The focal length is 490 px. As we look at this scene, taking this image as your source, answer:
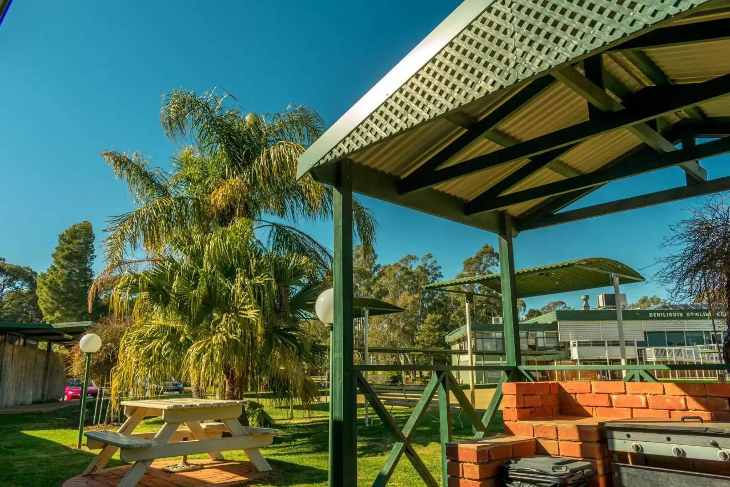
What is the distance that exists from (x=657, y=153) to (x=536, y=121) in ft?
3.47

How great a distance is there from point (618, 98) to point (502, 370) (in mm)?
2635

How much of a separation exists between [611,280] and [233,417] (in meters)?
7.64

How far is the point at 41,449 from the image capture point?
7.60m

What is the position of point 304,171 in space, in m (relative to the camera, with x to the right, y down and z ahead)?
(-0.43, -0.52, 3.51)

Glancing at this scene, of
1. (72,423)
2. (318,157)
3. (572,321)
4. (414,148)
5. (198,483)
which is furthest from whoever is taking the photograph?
(572,321)

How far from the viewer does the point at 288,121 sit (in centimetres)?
1059

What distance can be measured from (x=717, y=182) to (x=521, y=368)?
233cm

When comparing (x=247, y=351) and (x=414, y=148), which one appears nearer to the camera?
(x=414, y=148)

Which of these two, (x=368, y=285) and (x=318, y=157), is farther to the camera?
(x=368, y=285)

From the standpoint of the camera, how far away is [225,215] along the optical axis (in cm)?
981

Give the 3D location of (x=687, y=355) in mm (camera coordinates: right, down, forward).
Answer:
(15041, 5211, 22969)

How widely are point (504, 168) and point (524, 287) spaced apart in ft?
23.2

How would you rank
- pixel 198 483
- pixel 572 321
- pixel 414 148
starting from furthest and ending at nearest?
pixel 572 321, pixel 198 483, pixel 414 148

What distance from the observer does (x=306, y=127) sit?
10656 millimetres

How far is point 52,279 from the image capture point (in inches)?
1401

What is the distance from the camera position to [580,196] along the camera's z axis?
510 cm

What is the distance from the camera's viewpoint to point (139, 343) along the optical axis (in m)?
7.68

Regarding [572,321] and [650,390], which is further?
[572,321]

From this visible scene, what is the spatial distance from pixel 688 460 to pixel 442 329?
3012 centimetres

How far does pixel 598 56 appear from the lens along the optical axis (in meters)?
3.26

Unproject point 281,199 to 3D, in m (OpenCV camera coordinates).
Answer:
(-1.68, -0.89, 9.91)

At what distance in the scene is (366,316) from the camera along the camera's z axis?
31.9 feet
